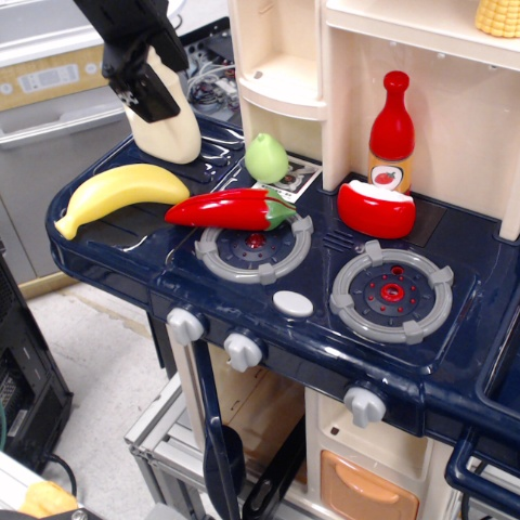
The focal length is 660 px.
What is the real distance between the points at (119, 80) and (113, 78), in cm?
0.4
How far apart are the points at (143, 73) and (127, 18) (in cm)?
3.6
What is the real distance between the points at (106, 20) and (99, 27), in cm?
0.9
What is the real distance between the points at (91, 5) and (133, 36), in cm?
3.2
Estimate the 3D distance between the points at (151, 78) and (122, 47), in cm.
2.7
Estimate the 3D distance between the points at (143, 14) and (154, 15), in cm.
0.7
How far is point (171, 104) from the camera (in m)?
0.490
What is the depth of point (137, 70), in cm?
45.7
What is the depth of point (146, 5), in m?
0.441
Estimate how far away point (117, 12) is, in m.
0.444
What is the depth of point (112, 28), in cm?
45.5
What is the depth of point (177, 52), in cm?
52.2
